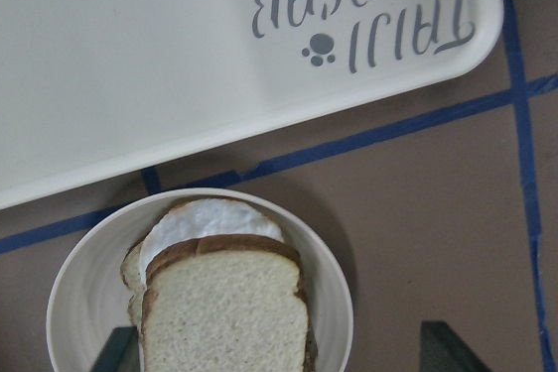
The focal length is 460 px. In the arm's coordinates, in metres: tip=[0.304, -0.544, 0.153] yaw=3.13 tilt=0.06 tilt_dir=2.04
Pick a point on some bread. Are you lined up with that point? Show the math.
Bread: at (225, 323)
Where the gripper would land: (258, 239)
Offset right in the image ≈ -0.020 m
Offset up in the image ≈ -0.055 m
Image right, in the arm's axes = (cos(yaw), sin(yaw)) = (cos(3.13), sin(3.13)) = (-1.000, 0.012)
Image up, in the arm's axes = (-sin(yaw), cos(yaw)) = (-0.012, -1.000)
Move = offset right × image right + offset up × image up = -0.020 × (-1.000, 0.012) + (-0.055) × (-0.012, -1.000) = (0.021, 0.055) m
New position = tip + move = (0.304, -0.544) + (0.021, 0.055) = (0.325, -0.489) m
Distance to move = √(0.021² + 0.055²) = 0.059 m
Lined up (within 0.02 m)? 0.059 ≥ 0.02, so no
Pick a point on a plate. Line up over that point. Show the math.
Plate: at (88, 299)
Where the gripper would land: (258, 239)
Offset right in the image ≈ -0.113 m
Offset up in the image ≈ -0.053 m
Image right, in the arm's axes = (cos(yaw), sin(yaw)) = (cos(3.13), sin(3.13)) = (-1.000, 0.012)
Image up, in the arm's axes = (-sin(yaw), cos(yaw)) = (-0.012, -1.000)
Move = offset right × image right + offset up × image up = -0.113 × (-1.000, 0.012) + (-0.053) × (-0.012, -1.000) = (0.114, 0.052) m
New position = tip + move = (0.304, -0.544) + (0.114, 0.052) = (0.418, -0.492) m
Distance to move = √(0.114² + 0.052²) = 0.125 m
Already lined up (within 0.02 m)? 0.125 ≥ 0.02, so no
